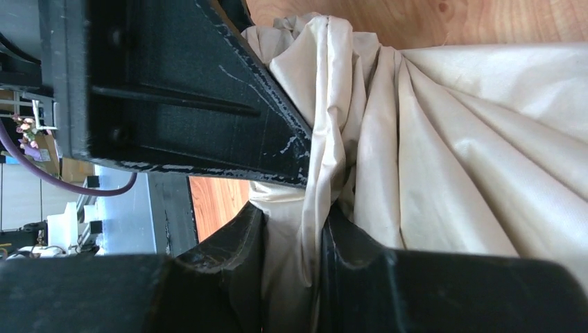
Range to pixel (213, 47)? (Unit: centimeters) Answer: Looks like 9.1 cm.
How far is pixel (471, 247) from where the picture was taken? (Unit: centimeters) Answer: It's roughly 8.4 cm from the lens.
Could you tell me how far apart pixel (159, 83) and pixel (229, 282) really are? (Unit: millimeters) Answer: Somewhere around 68 mm.
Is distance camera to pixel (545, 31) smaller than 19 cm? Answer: Yes
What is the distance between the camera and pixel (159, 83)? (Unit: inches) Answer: Somewhere near 3.7 in.
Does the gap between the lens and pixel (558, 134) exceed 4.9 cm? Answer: Yes
